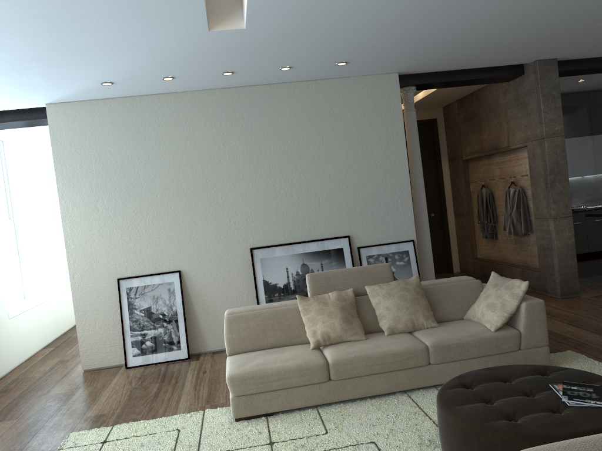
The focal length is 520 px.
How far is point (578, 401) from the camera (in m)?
2.807
